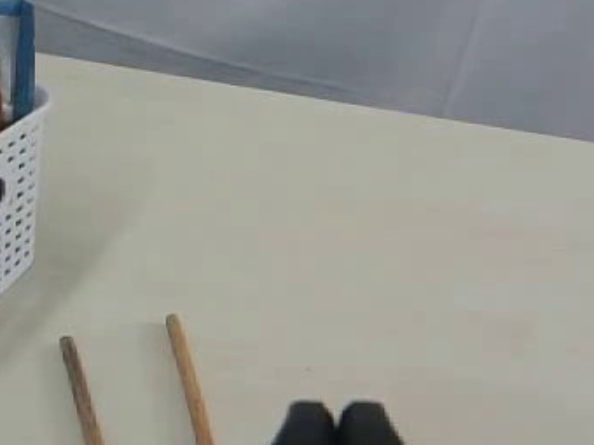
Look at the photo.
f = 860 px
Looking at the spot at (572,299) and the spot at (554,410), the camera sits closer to the spot at (554,410).
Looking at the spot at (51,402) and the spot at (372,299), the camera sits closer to the spot at (51,402).
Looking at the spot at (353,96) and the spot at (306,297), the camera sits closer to the spot at (306,297).
